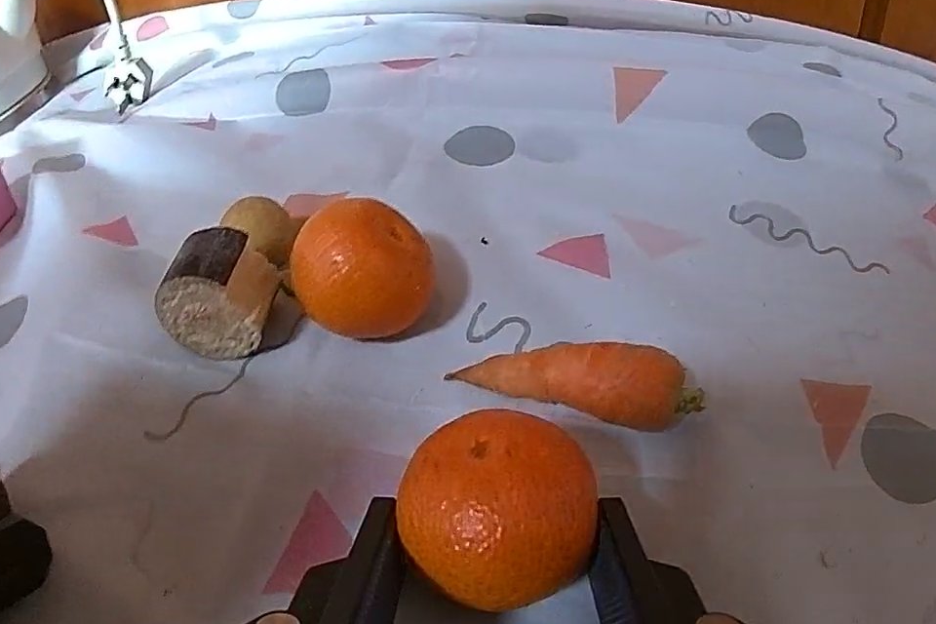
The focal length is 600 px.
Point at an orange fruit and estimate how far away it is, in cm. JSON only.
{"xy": [494, 498], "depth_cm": 9.8}
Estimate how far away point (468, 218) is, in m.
0.208
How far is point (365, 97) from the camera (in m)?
0.264
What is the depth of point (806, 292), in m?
0.180
